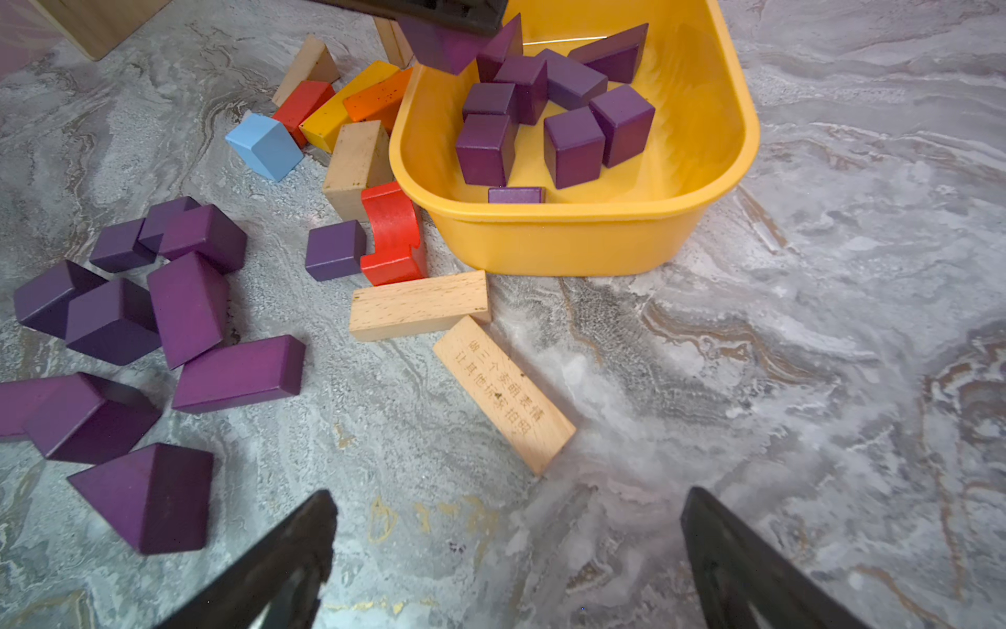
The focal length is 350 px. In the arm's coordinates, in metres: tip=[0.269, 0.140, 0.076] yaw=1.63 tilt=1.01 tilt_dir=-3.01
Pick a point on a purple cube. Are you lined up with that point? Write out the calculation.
Purple cube: pixel (574, 138)
Where the gripper would land if lowered vertically: (521, 520)
Offset right in the picture ≈ 0.037 m
Offset up in the picture ≈ 0.179 m
Picture right, in the arm's axes = (cos(yaw), sin(yaw)) = (cos(1.63), sin(1.63)) = (-0.059, 0.998)
Picture up, in the arm's axes = (-sin(yaw), cos(yaw)) = (-0.998, -0.059)
Move = offset right × picture right + offset up × picture up = 0.037 × (-0.059, 0.998) + 0.179 × (-0.998, -0.059) = (-0.181, 0.026) m
Target = tip + move = (0.269, 0.140) + (-0.181, 0.026) = (0.088, 0.166) m
Length of the move = √((-0.181)² + 0.026²) = 0.183 m
Lined up (within 0.02 m)? 0.183 ≥ 0.02, so no
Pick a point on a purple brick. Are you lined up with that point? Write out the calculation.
Purple brick: pixel (246, 374)
Where the gripper would land if lowered vertically: (521, 520)
Offset right in the picture ≈ -0.140 m
Offset up in the picture ≈ 0.059 m
Picture right, in the arm's axes = (cos(yaw), sin(yaw)) = (cos(1.63), sin(1.63)) = (-0.059, 0.998)
Picture up, in the arm's axes = (-sin(yaw), cos(yaw)) = (-0.998, -0.059)
Move = offset right × picture right + offset up × picture up = -0.140 × (-0.059, 0.998) + 0.059 × (-0.998, -0.059) = (-0.051, -0.143) m
Target = tip + move = (0.269, 0.140) + (-0.051, -0.143) = (0.218, -0.003) m
Length of the move = √((-0.051)² + (-0.143)²) = 0.152 m
Lined up (within 0.02 m)? 0.152 ≥ 0.02, so no
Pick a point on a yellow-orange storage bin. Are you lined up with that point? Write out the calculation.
Yellow-orange storage bin: pixel (613, 226)
Where the gripper would land if lowered vertically: (521, 520)
Offset right in the picture ≈ 0.044 m
Offset up in the picture ≈ 0.099 m
Picture right, in the arm's axes = (cos(yaw), sin(yaw)) = (cos(1.63), sin(1.63)) = (-0.059, 0.998)
Picture up, in the arm's axes = (-sin(yaw), cos(yaw)) = (-0.998, -0.059)
Move = offset right × picture right + offset up × picture up = 0.044 × (-0.059, 0.998) + 0.099 × (-0.998, -0.059) = (-0.101, 0.038) m
Target = tip + move = (0.269, 0.140) + (-0.101, 0.038) = (0.168, 0.178) m
Length of the move = √((-0.101)² + 0.038²) = 0.108 m
Lined up (within 0.02 m)? 0.108 ≥ 0.02, so no
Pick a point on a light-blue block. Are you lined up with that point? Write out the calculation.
Light-blue block: pixel (263, 142)
Where the gripper would land if lowered vertically: (521, 520)
Offset right in the picture ≈ -0.177 m
Offset up in the picture ≈ 0.216 m
Picture right, in the arm's axes = (cos(yaw), sin(yaw)) = (cos(1.63), sin(1.63)) = (-0.059, 0.998)
Picture up, in the arm's axes = (-sin(yaw), cos(yaw)) = (-0.998, -0.059)
Move = offset right × picture right + offset up × picture up = -0.177 × (-0.059, 0.998) + 0.216 × (-0.998, -0.059) = (-0.205, -0.189) m
Target = tip + move = (0.269, 0.140) + (-0.205, -0.189) = (0.064, -0.049) m
Length of the move = √((-0.205)² + (-0.189)²) = 0.279 m
Lined up (within 0.02 m)? 0.279 ≥ 0.02, so no
